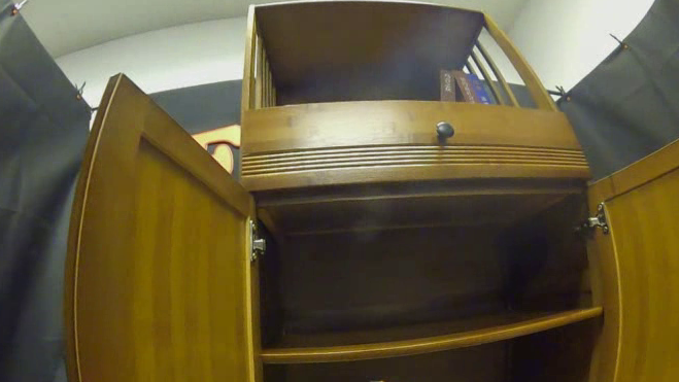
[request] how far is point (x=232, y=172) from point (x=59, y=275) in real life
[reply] The straight-line distance between point (x=59, y=275) and point (x=232, y=172) is 61.8cm.
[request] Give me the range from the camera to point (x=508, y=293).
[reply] From the viewpoint of this photo, point (x=508, y=293) is 70.1cm away.
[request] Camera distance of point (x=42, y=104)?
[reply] Looking through the camera, point (x=42, y=104) is about 68.1cm away.
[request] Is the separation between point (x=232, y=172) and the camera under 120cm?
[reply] yep
